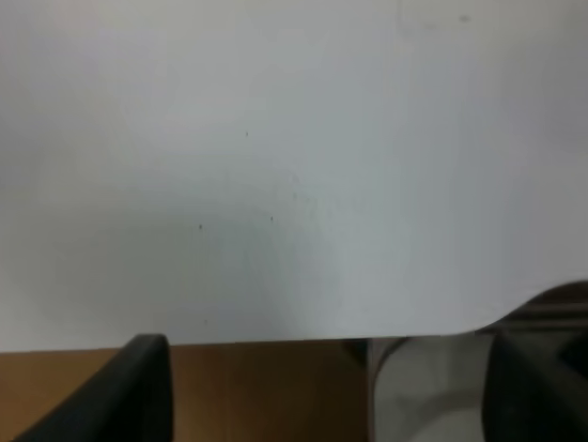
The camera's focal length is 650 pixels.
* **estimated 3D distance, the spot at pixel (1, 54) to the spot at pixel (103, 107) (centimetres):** 5.2
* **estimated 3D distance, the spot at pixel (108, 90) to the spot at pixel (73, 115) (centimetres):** 2.0
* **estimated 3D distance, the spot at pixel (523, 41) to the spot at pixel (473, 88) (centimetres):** 3.0
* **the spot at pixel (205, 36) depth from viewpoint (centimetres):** 30.0
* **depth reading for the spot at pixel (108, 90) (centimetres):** 30.6
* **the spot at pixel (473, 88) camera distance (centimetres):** 29.5
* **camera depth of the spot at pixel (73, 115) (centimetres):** 30.8
